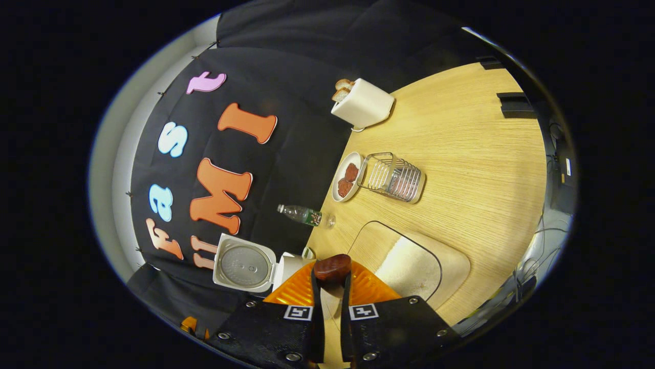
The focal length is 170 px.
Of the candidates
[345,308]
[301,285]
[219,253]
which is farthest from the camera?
[219,253]

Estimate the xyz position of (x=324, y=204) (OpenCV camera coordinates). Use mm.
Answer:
(-23, 88, 801)

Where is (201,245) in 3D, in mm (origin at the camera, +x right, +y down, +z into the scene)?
(-723, 365, 668)

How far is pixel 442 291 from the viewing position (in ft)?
0.484

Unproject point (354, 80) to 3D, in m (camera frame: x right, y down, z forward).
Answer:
(0.144, -0.691, 0.730)

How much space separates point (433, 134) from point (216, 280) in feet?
2.586

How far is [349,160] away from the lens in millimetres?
633

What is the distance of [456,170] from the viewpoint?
220mm

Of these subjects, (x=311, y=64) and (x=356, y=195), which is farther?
(x=311, y=64)

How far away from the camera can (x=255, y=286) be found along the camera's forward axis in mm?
446

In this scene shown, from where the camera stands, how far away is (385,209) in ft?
1.235

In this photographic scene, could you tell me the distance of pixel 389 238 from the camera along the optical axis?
0.322 m

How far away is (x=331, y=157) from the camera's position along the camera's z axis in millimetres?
795

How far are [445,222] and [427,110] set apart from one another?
308mm

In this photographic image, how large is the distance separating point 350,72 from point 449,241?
96.0cm

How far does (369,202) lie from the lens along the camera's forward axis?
45.6 cm

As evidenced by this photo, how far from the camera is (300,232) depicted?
32.48 inches

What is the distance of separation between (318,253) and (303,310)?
651 millimetres

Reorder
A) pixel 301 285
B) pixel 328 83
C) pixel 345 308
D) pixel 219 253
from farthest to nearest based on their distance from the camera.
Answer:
1. pixel 328 83
2. pixel 219 253
3. pixel 301 285
4. pixel 345 308

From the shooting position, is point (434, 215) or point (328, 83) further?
point (328, 83)

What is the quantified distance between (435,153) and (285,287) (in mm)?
347

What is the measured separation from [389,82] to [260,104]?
26.83 inches

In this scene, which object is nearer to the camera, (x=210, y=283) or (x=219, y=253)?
(x=219, y=253)
